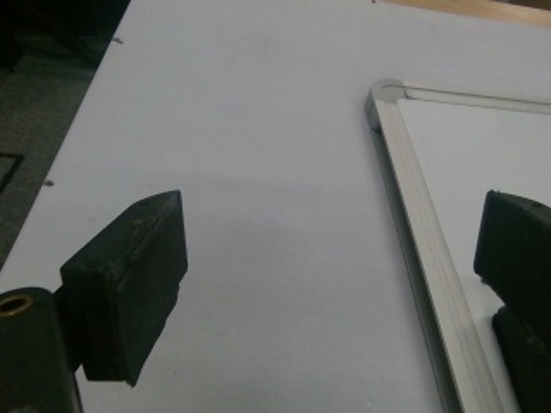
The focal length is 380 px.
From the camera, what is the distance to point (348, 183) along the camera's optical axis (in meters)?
0.204

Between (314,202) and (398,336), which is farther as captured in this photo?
(314,202)

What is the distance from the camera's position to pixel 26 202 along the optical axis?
2.866ft

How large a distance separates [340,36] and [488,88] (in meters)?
0.122

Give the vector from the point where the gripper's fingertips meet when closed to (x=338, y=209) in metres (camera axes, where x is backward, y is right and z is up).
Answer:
(-0.082, 0.018, 0.001)

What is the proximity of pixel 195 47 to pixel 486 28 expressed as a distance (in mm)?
275

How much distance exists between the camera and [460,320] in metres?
0.151

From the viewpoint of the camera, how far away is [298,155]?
211 millimetres

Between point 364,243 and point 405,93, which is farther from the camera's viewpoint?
point 405,93

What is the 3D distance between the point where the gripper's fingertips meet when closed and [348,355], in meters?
0.071

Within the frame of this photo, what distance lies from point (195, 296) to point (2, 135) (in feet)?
3.541

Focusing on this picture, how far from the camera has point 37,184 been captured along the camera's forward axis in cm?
90.3

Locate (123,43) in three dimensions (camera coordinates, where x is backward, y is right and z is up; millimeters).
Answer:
(-252, -101, 108)

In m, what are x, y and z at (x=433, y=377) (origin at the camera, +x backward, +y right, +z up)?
(-0.148, 0.064, -0.070)

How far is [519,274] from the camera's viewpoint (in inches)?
3.33

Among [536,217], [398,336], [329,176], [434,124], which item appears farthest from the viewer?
[434,124]

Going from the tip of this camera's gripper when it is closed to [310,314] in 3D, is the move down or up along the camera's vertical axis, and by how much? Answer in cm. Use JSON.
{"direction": "down", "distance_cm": 4.4}

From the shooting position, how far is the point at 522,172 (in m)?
0.219

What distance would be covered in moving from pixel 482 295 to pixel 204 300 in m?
0.125

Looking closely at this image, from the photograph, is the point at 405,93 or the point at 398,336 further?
the point at 405,93

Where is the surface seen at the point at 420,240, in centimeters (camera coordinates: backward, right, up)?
(-17.2, 6.8, -1.6)

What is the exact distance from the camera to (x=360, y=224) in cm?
18.9

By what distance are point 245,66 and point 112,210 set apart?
0.137 m

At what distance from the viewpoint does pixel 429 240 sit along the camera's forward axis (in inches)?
6.81

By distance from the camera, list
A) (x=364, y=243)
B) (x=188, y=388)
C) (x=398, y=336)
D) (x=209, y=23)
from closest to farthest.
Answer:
1. (x=188, y=388)
2. (x=398, y=336)
3. (x=364, y=243)
4. (x=209, y=23)

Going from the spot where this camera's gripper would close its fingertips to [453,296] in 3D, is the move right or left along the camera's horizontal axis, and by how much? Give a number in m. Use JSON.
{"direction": "right", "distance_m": 0.062}

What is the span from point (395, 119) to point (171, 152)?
13.2 cm
